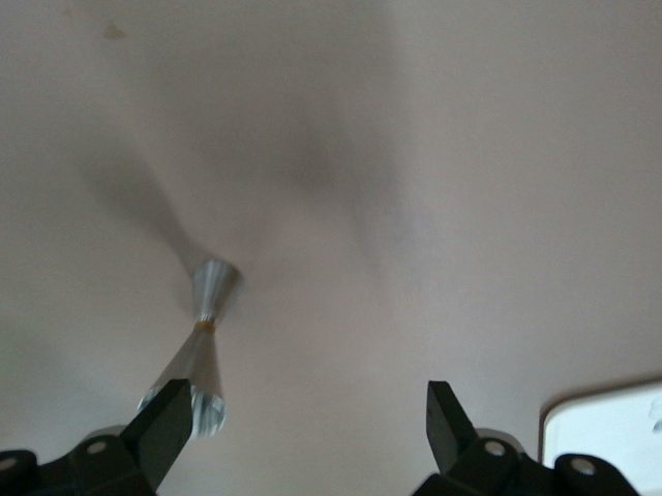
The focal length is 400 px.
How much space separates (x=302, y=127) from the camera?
0.814 ft

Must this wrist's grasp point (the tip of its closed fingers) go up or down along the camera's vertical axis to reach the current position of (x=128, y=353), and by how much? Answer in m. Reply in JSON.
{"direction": "down", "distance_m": 0.030}

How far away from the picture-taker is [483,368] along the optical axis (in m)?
0.398

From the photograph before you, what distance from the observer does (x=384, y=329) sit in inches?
14.08

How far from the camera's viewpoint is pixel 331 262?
1.021 feet

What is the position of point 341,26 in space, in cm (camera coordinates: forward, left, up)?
(21.7, -0.4, 12.3)

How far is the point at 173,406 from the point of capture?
13.5 centimetres

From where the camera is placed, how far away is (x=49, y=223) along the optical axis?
0.279 metres

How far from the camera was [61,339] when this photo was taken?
0.346 meters

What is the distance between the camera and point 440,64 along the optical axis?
23.0cm

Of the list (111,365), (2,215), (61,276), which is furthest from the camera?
(111,365)

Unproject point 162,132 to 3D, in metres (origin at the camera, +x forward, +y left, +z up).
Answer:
(0.246, 0.106, 0.074)

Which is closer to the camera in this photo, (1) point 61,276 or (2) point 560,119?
(2) point 560,119

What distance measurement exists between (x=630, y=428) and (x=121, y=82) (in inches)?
24.48

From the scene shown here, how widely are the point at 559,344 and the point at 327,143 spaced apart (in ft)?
0.987

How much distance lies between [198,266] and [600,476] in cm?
27.5

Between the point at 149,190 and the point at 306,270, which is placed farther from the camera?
the point at 306,270

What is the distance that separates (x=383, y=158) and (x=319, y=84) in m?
0.062

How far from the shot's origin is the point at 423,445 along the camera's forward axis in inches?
18.94

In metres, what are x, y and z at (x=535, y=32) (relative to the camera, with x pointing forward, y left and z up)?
(0.223, -0.113, 0.124)

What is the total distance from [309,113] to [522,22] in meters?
0.129

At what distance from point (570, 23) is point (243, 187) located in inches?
8.49

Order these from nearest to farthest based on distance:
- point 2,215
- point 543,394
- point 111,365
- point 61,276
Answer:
point 2,215
point 61,276
point 111,365
point 543,394

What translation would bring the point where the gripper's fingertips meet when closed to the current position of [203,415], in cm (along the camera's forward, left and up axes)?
(7.5, 6.8, -3.6)

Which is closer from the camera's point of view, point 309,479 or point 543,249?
point 543,249

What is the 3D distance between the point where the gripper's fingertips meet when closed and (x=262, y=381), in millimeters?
245

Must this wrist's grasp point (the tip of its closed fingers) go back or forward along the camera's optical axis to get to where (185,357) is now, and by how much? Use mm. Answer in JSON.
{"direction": "forward", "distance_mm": 100}
